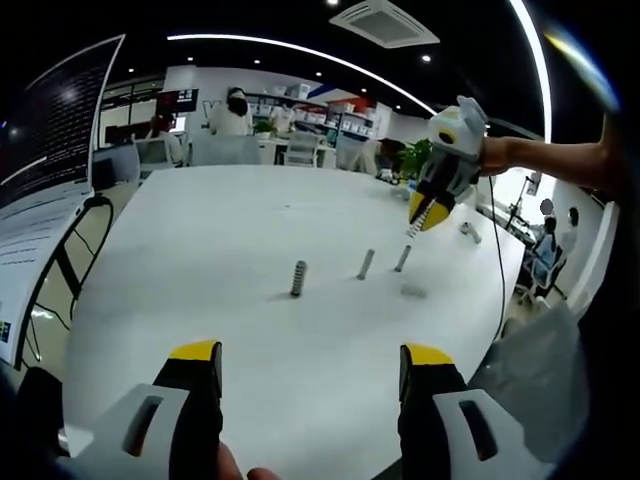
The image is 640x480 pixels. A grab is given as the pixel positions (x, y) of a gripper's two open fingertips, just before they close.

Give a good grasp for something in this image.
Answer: [[283, 280], [314, 280]]

